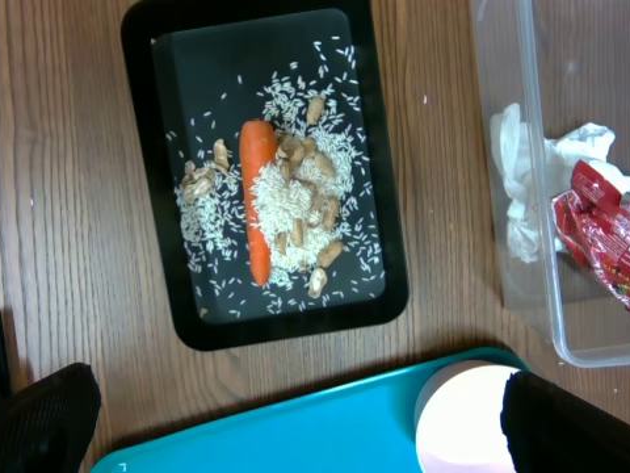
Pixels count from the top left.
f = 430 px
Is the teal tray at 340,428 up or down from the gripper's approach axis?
down
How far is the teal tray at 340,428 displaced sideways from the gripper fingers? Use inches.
1.4 in to the right
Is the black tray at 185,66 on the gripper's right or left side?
left
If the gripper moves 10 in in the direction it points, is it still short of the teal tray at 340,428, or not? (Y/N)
N
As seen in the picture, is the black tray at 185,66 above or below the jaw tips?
above
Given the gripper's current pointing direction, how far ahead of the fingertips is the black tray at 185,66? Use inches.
approx. 12.1 in
